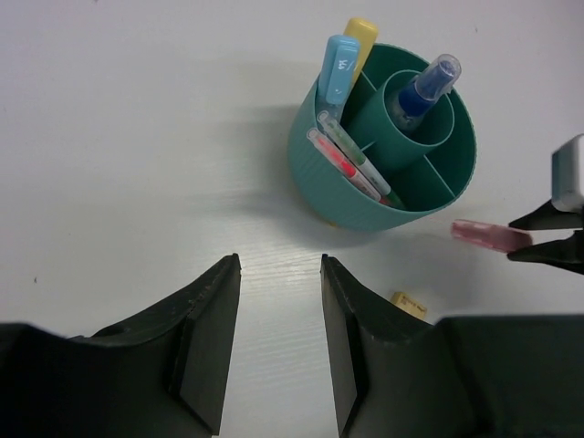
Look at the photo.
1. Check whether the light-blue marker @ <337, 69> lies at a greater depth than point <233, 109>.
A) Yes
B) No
B
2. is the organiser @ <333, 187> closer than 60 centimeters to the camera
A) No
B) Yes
B
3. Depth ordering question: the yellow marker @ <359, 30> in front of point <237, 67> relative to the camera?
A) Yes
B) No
A
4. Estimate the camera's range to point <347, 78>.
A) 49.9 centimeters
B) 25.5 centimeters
B
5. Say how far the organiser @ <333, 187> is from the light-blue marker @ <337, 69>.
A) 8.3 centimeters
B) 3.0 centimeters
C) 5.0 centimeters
A
